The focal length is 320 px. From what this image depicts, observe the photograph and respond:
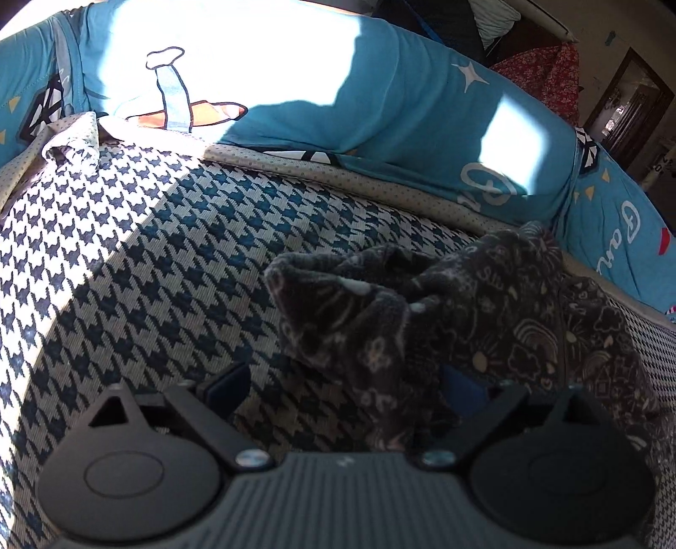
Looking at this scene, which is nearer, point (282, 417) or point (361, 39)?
point (282, 417)

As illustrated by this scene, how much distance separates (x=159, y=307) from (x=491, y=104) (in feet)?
1.23

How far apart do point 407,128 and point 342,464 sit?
32.6 cm

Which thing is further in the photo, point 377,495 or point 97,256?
point 97,256

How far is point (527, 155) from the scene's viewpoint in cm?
31.3

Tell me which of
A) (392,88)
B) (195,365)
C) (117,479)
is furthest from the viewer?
(392,88)

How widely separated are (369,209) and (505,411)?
255 millimetres

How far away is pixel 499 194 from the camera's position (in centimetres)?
34.3

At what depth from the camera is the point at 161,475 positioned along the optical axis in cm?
4.9

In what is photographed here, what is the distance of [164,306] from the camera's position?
0.18m

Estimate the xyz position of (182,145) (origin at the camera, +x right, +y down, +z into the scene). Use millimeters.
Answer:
(-168, -151, 268)

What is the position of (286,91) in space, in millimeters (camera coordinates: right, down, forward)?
(-61, -209, 276)

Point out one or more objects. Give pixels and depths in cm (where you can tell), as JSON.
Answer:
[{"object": "dark patterned garment", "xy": [486, 320]}, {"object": "houndstooth cover", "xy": [148, 254], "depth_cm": 19.2}]

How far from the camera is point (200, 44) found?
230mm

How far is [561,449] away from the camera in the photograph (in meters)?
0.05

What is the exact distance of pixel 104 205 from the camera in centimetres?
19.8

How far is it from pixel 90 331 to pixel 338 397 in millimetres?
165

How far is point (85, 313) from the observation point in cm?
15.2
